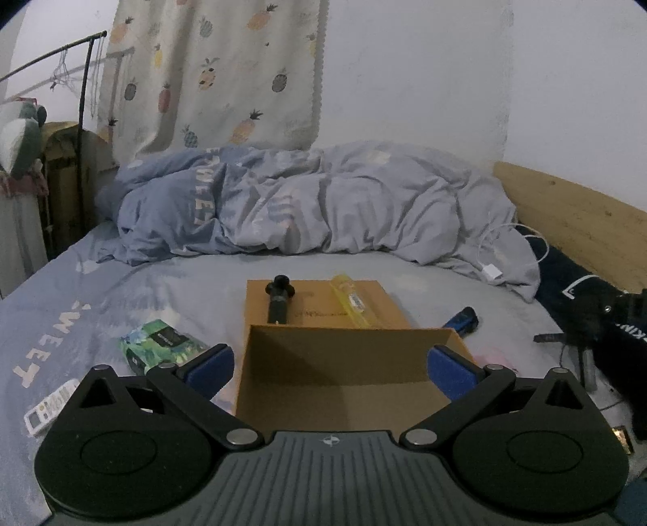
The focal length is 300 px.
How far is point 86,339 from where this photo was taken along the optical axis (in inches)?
15.96

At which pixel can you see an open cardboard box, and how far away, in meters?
[348, 364], 0.406 meters

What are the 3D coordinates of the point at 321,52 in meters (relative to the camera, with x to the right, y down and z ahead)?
(-0.053, -0.997, 1.064)

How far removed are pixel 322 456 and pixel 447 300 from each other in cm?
73.3

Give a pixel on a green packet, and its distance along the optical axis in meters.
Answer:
(162, 348), 0.374 meters

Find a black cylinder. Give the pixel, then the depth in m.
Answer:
[278,302], 0.487 m

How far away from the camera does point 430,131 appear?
4.167 ft

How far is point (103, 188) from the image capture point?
37.18 inches

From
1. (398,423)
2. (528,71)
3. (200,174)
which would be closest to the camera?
(398,423)

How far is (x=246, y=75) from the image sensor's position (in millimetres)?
1062

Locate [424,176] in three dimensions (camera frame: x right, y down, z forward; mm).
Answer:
(326, -363, 1008)

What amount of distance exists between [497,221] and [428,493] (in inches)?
45.36

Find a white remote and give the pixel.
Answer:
(51, 407)

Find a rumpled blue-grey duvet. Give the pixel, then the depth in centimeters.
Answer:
(316, 202), 88.6 centimeters

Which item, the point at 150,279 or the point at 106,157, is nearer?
the point at 150,279

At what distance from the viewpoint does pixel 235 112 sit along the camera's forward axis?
3.701ft

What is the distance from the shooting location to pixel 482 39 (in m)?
1.06

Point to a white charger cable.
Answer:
(491,271)

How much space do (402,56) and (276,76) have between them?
58.7 cm

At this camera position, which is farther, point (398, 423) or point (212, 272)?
point (212, 272)

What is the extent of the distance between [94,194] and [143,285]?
3.095 ft

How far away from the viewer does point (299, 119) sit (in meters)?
1.18

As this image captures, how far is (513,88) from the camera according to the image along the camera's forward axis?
116.2 centimetres
